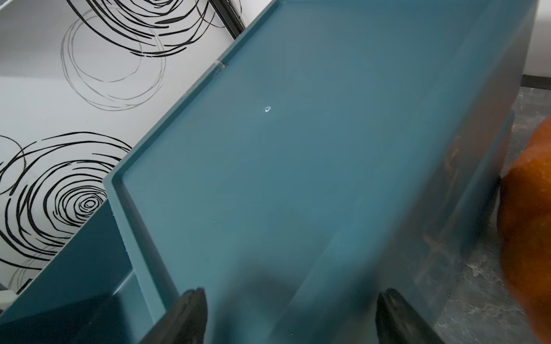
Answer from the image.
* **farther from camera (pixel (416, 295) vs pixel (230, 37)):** Pixel (230, 37).
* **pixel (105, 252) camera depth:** 8.6 inches.
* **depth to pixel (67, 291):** 8.4 inches.
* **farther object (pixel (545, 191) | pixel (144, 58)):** Pixel (144, 58).
